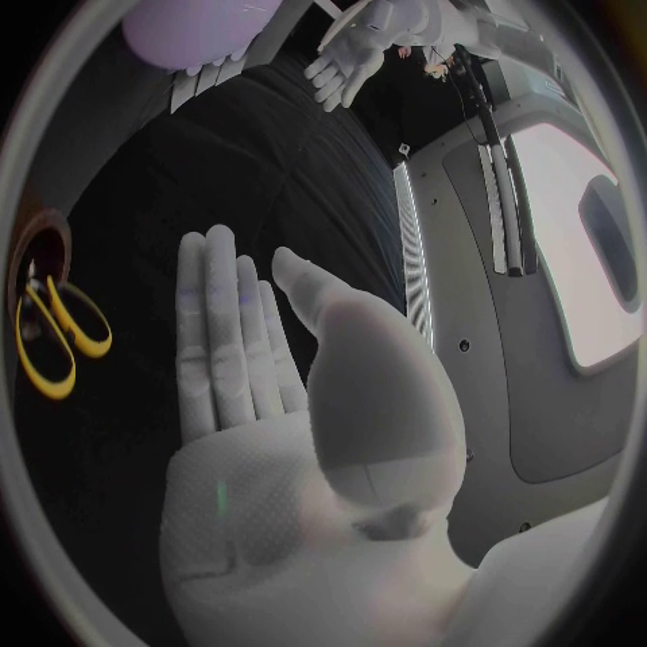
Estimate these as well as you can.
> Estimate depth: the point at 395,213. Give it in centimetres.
184.2 centimetres.
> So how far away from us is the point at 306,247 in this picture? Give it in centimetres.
82.7 centimetres.
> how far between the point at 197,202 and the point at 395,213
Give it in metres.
1.995 metres.
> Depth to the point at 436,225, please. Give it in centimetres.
151.3 centimetres.
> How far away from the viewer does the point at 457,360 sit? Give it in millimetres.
1066 millimetres.
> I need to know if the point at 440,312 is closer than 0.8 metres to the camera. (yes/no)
No.
